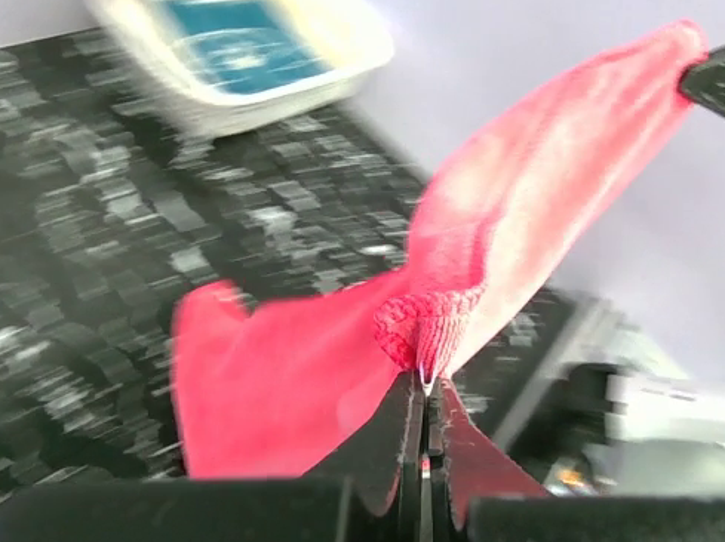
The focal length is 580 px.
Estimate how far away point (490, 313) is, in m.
0.15
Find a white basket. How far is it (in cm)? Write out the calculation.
Pixel: (349, 36)
Edge pixels: (125, 53), (390, 38)
Span in pixels = sqrt((390 - 125)^2 + (53 - 38)^2) = 265 px
Physical span: about 36.8 cm
Distance = focal length * physical span / span in pixels = 580 * 36.8 / 265 = 80.5 cm
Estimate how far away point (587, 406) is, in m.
0.60
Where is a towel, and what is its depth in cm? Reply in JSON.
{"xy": [596, 120], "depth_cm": 24.5}
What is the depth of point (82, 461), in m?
0.49
